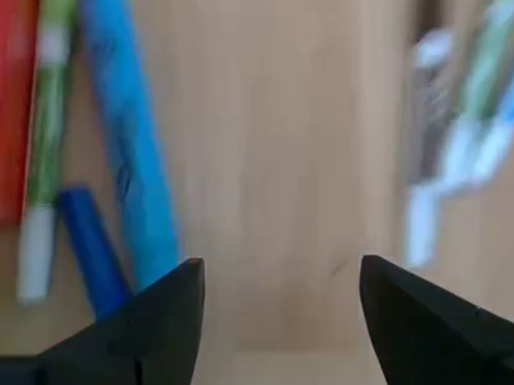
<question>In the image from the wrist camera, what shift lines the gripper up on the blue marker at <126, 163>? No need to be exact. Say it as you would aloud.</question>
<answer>Left: five centimetres, then up: two centimetres.</answer>
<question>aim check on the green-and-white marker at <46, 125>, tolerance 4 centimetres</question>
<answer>Nope.</answer>
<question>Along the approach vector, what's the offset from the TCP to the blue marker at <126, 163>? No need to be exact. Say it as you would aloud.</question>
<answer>Three centimetres.</answer>
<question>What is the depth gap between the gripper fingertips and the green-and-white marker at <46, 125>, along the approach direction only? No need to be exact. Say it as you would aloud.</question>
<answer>Four centimetres.</answer>
